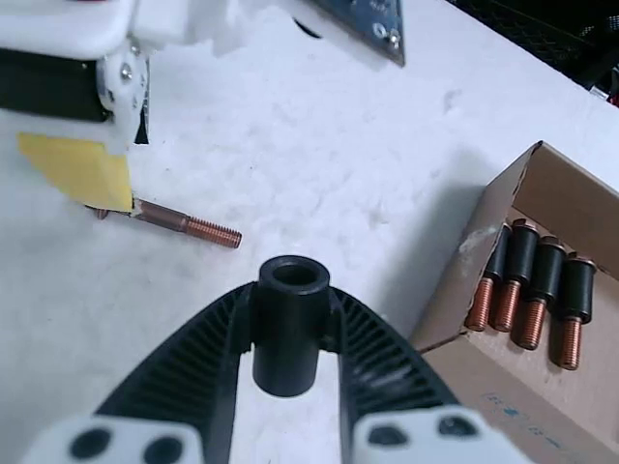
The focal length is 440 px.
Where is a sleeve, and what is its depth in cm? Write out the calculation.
Pixel: (288, 333)
Opposite edges: (295, 256), (295, 395)
Span in pixels = 395 - 256 = 139 px
Actual span: about 4.1 cm
Distance = focal length * actual span / span in pixels = 440 * 4.1 / 139 = 13.0 cm
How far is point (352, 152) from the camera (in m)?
0.28
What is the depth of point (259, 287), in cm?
12.2
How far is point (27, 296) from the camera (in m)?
0.19
